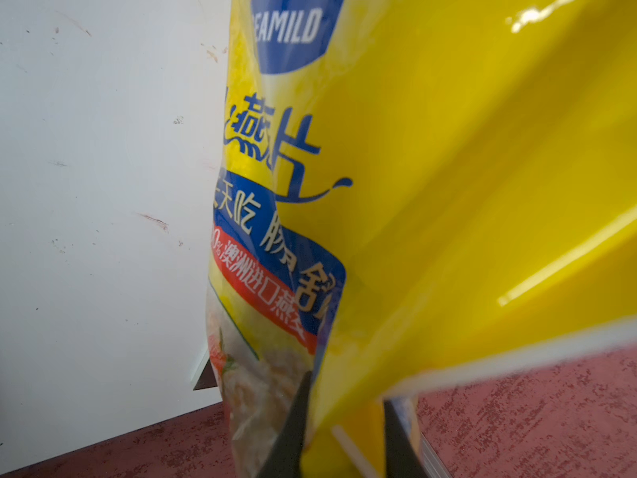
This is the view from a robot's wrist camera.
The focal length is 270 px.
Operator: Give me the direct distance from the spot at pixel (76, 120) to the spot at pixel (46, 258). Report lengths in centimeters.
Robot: 12.3
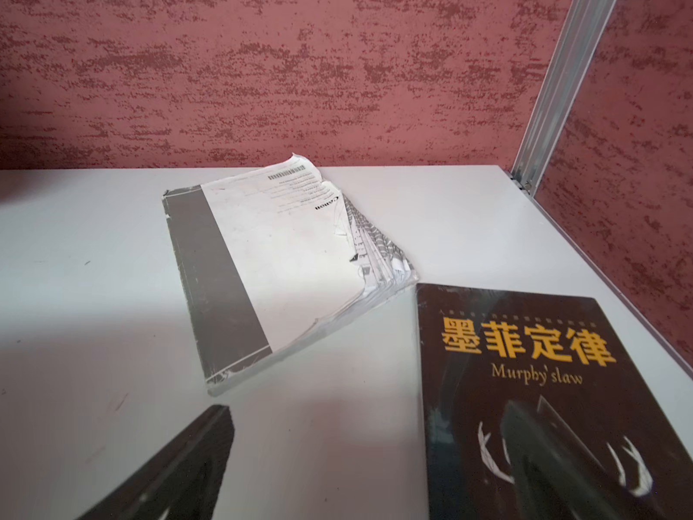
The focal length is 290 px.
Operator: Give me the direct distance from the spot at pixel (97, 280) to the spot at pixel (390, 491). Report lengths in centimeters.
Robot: 29.0
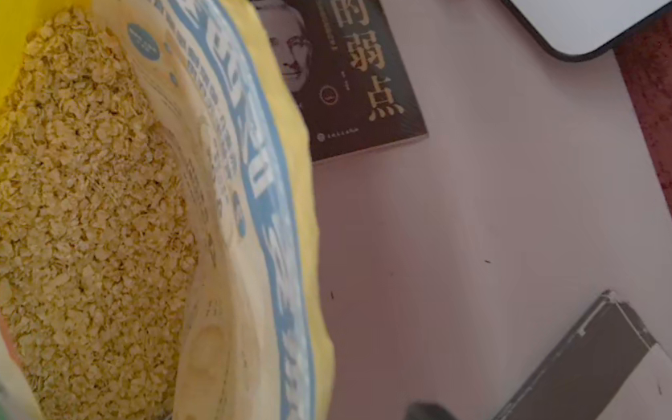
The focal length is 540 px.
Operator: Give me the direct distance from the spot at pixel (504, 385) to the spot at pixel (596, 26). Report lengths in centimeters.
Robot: 25.0
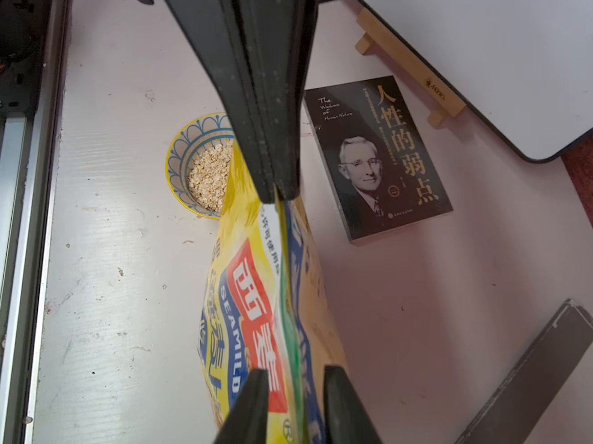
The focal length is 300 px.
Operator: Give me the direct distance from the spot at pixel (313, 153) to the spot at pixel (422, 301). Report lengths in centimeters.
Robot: 22.1
